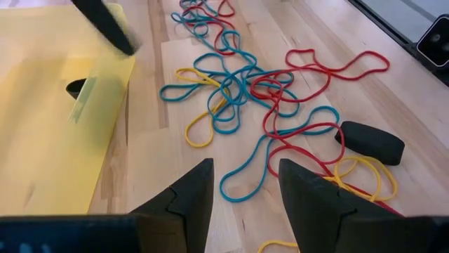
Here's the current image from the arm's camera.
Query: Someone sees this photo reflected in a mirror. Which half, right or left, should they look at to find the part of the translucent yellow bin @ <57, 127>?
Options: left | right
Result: right
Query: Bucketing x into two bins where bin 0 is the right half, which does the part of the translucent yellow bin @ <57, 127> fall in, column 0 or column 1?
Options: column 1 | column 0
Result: column 1
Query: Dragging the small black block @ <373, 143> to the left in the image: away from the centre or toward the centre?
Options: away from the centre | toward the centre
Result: toward the centre
